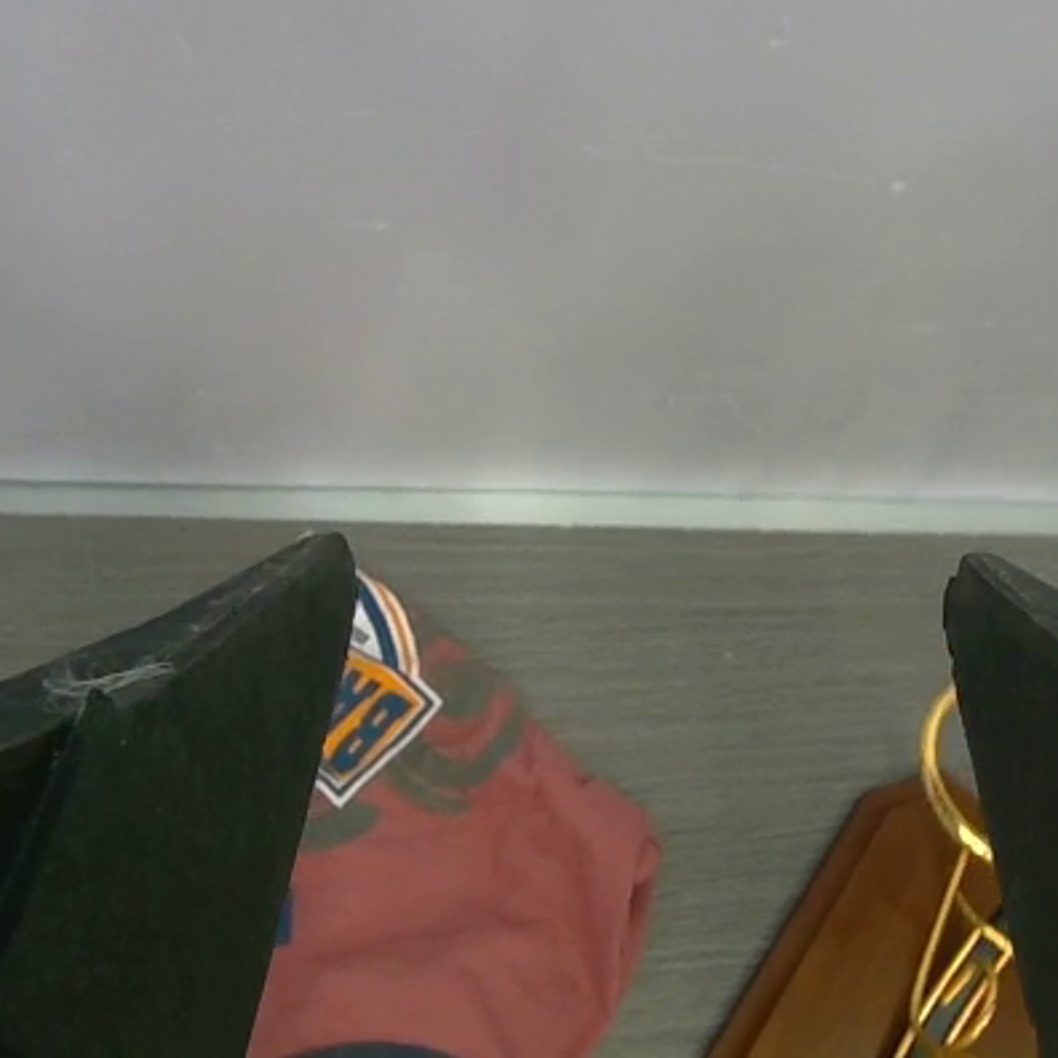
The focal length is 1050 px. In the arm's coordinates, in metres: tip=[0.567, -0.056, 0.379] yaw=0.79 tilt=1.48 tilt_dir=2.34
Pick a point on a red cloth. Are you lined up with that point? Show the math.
Red cloth: pixel (468, 904)
Going straight down, the gripper lands at: (476, 935)
Offset right in the image ≈ -0.003 m
Offset up in the image ≈ 0.013 m
Image right, in the arm's axes = (cos(yaw), sin(yaw)) = (cos(0.79), sin(0.79)) = (0.704, 0.710)
Image up, in the arm's axes = (-sin(yaw), cos(yaw)) = (-0.710, 0.704)
Move = offset right × image right + offset up × image up = -0.003 × (0.704, 0.710) + 0.013 × (-0.710, 0.704) = (-0.011, 0.007) m
Target = tip + move = (0.567, -0.056) + (-0.011, 0.007) = (0.556, -0.049) m
Distance to move = √((-0.011)² + 0.007²) = 0.013 m
Lined up (within 0.02 m)? 0.013 < 0.02, so yes
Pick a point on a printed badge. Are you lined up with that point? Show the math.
Printed badge: pixel (386, 703)
Going straight down, the gripper lands at: (476, 935)
Offset right in the image ≈ -0.049 m
Offset up in the image ≈ 0.095 m
Image right, in the arm's axes = (cos(yaw), sin(yaw)) = (cos(0.79), sin(0.79)) = (0.704, 0.710)
Image up, in the arm's axes = (-sin(yaw), cos(yaw)) = (-0.710, 0.704)
Move = offset right × image right + offset up × image up = -0.049 × (0.704, 0.710) + 0.095 × (-0.710, 0.704) = (-0.102, 0.032) m
Target = tip + move = (0.567, -0.056) + (-0.102, 0.032) = (0.465, -0.024) m
Distance to move = √((-0.102)² + 0.032²) = 0.107 m
Lined up (within 0.02 m)? 0.107 ≥ 0.02, so no
